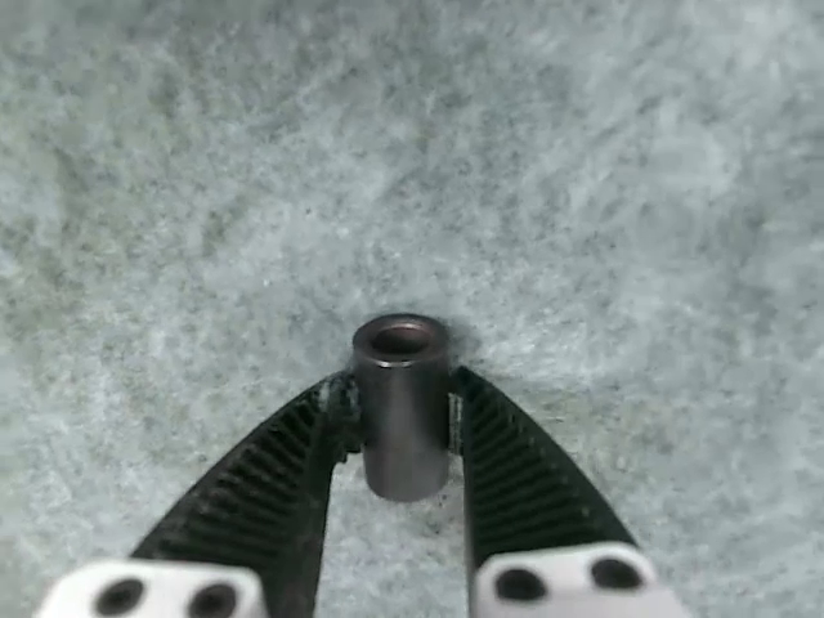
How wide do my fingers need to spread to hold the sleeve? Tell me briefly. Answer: The sleeve measures 1.7 centimeters across.
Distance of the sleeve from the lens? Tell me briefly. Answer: The distance from the camera to the sleeve is 10.6 centimeters.
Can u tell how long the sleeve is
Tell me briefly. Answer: The real-world length of the sleeve comes to approximately 3.8 centimeters.
